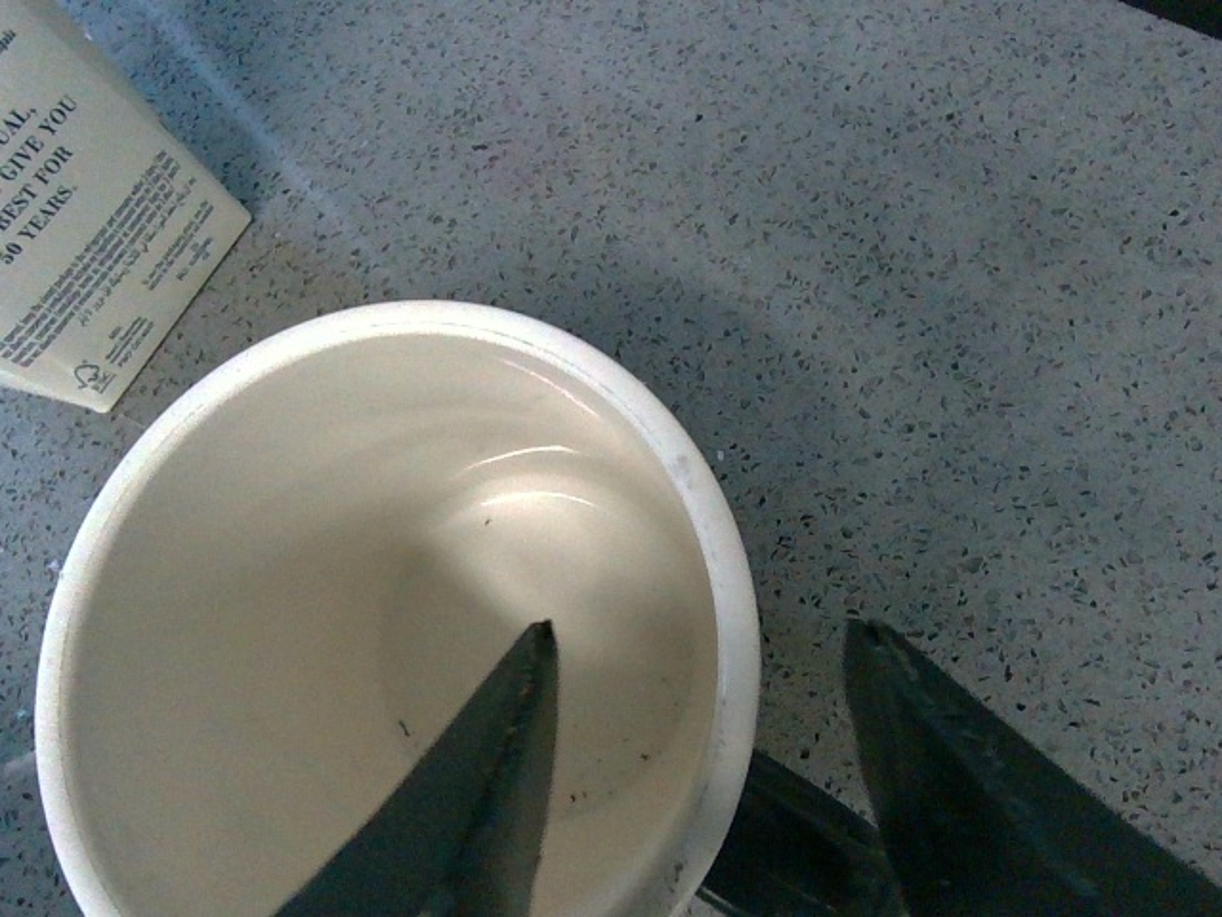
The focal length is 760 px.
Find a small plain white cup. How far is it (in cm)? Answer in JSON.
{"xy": [405, 482], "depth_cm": 15.7}
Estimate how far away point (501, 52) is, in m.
0.227
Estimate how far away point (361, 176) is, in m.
0.223
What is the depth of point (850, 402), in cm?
18.6
